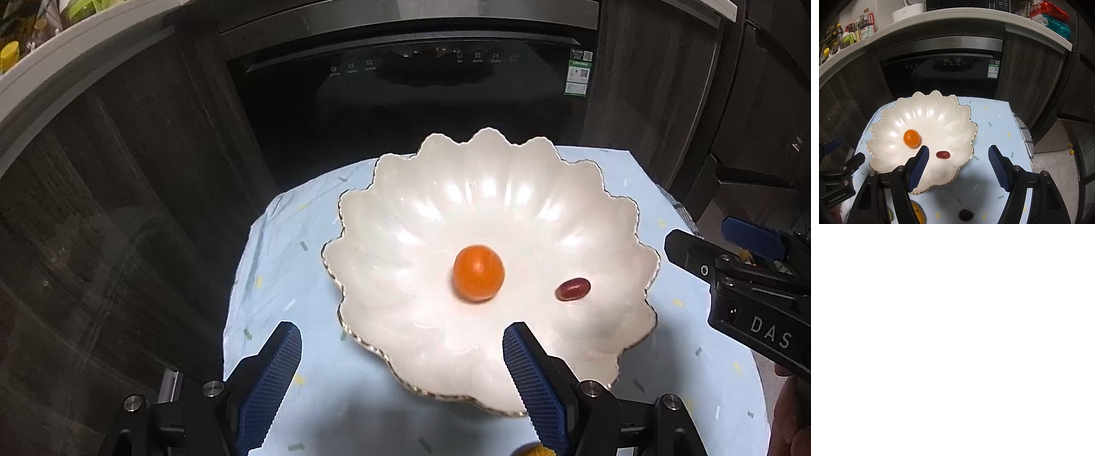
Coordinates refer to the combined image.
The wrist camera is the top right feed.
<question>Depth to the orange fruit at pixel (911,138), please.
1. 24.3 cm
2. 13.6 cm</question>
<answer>1.</answer>
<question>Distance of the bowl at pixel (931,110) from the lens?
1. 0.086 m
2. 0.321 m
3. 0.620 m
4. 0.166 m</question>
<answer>2.</answer>
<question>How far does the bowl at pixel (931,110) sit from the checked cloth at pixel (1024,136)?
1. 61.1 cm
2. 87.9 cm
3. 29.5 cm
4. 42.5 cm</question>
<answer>3.</answer>
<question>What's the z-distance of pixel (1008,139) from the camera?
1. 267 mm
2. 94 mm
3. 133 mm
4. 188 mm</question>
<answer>1.</answer>
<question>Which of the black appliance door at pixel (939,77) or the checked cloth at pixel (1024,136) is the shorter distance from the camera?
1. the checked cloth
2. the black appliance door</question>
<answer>1.</answer>
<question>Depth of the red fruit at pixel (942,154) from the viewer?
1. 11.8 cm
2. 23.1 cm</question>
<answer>2.</answer>
